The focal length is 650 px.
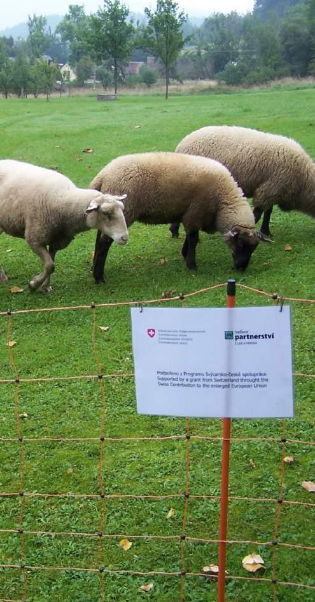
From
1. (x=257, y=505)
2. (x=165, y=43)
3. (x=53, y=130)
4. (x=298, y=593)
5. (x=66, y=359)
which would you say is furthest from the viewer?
(x=165, y=43)

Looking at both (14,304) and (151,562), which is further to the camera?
(14,304)

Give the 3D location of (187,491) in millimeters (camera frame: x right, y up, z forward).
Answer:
(204, -1302, 4426)

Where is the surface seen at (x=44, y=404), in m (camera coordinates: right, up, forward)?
(-1.05, -0.97, 6.05)

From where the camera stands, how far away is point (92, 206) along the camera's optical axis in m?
8.23

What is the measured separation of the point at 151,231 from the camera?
11.8 m

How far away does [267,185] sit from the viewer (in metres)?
10.5

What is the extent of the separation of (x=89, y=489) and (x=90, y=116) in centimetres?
2576

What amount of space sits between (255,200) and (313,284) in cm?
260

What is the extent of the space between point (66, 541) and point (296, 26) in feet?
239

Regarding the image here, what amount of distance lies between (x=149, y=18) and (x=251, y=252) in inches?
1688

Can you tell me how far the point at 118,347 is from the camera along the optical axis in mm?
7129

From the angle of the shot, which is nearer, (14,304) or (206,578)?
(206,578)

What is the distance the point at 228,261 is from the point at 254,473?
5390 mm

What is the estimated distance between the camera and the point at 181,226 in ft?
39.5

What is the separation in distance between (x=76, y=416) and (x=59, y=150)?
14.5m

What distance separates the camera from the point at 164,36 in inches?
1774

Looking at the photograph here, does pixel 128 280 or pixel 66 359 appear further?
pixel 128 280

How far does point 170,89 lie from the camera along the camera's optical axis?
54594mm

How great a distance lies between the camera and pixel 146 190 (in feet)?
29.7

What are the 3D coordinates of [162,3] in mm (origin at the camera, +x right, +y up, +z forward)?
(359, 21019, 45688)

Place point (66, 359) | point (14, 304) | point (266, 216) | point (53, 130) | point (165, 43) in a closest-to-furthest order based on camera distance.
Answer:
point (66, 359), point (14, 304), point (266, 216), point (53, 130), point (165, 43)

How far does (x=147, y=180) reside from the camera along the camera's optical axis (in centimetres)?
906
